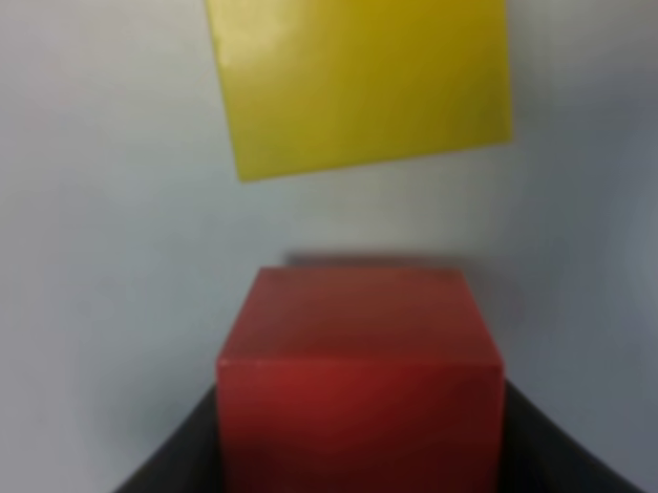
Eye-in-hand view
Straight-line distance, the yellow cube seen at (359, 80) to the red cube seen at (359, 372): 46 millimeters.
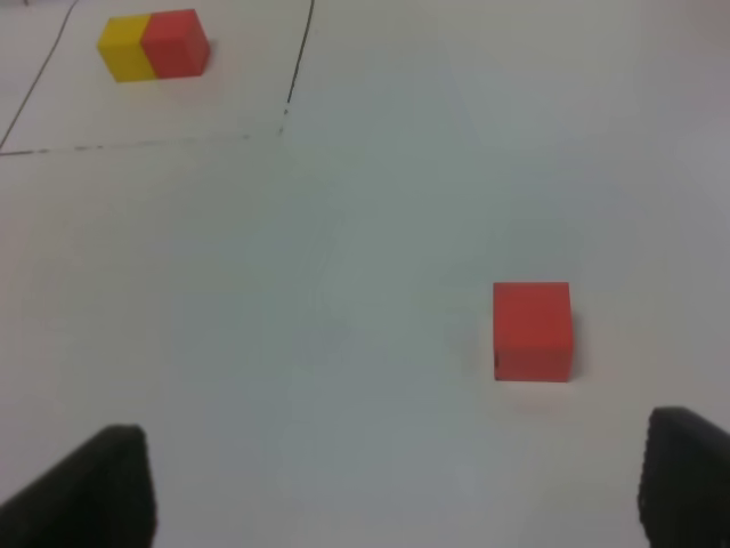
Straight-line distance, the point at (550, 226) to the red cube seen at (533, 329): 107 millimeters.
